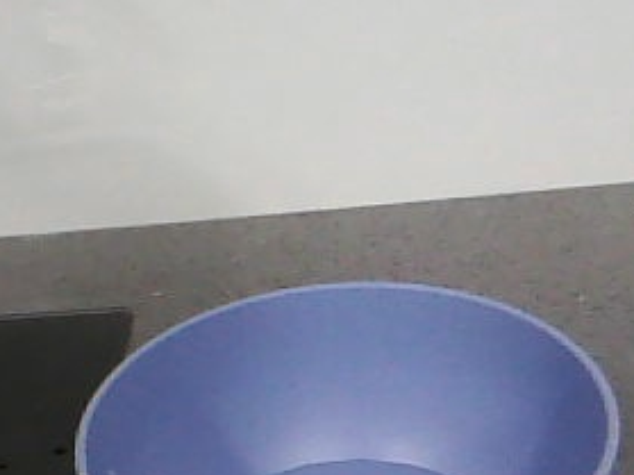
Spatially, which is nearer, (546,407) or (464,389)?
(546,407)

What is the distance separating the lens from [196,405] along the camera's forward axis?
0.37 metres

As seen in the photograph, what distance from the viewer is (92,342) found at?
19.20 inches

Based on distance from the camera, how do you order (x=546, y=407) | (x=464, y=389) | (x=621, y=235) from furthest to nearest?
1. (x=621, y=235)
2. (x=464, y=389)
3. (x=546, y=407)

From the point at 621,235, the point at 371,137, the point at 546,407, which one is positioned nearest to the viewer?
the point at 546,407

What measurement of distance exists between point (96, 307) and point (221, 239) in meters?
0.09

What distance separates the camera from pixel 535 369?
34.8 centimetres

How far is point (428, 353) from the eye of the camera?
37.9cm

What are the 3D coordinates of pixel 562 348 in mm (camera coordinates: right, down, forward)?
(72, 33, 334)

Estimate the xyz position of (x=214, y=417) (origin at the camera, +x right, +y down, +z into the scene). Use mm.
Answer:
(-35, 62, 380)

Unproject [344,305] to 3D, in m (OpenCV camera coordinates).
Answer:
(0.009, 0.024, 0.387)

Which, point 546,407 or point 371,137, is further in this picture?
point 371,137

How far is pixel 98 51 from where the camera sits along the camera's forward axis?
0.57m

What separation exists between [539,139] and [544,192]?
0.03 metres

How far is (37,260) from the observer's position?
0.57 metres

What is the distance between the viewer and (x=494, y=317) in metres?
0.36

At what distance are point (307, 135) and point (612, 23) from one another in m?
0.16

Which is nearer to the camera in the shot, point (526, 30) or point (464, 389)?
point (464, 389)

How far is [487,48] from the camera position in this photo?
58.3 centimetres

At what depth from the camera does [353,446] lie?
0.40 metres

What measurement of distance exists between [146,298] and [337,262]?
9.5 cm

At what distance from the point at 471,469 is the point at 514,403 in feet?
0.10

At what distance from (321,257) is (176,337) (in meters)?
0.20
